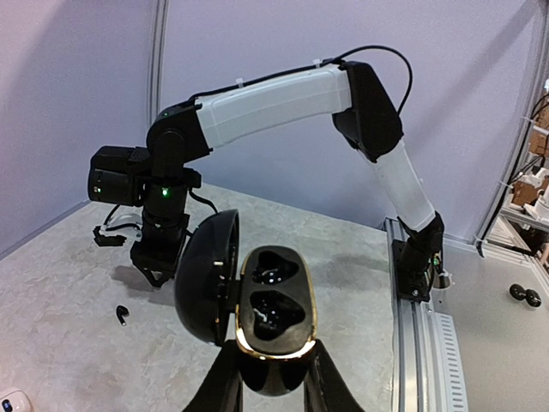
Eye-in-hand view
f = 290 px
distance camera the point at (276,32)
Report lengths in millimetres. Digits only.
647

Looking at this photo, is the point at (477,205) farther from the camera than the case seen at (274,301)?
yes

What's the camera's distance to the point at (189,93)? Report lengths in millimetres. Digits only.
783

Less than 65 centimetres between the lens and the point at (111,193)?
yes

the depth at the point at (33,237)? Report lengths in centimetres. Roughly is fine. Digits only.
48

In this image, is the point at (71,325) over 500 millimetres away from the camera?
no

